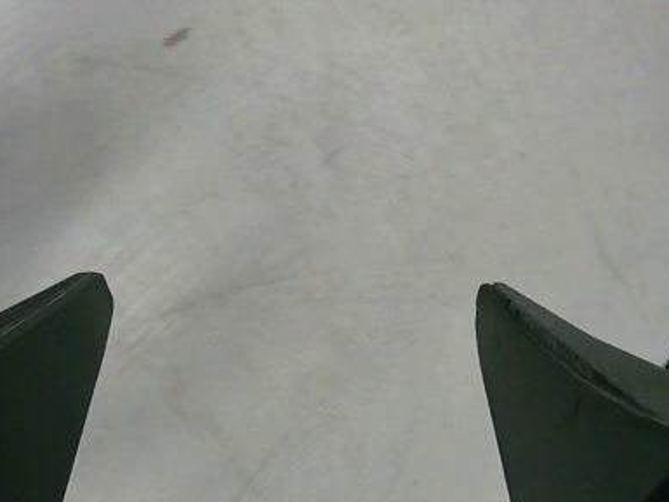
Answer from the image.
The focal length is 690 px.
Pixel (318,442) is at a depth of 32.1 cm.
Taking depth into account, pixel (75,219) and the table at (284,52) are 10.8 cm apart.
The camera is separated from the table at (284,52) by 28.0 cm.
